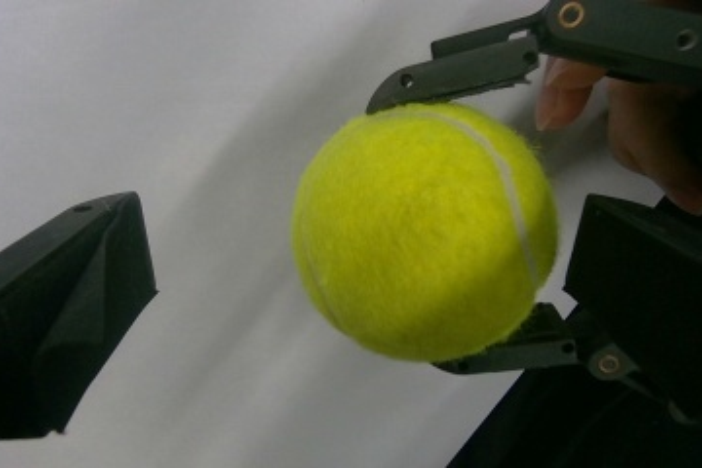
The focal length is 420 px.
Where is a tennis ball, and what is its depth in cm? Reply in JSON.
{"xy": [426, 211], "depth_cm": 8.4}
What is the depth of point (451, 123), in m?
0.092
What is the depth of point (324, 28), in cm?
16.9
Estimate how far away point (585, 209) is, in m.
0.087
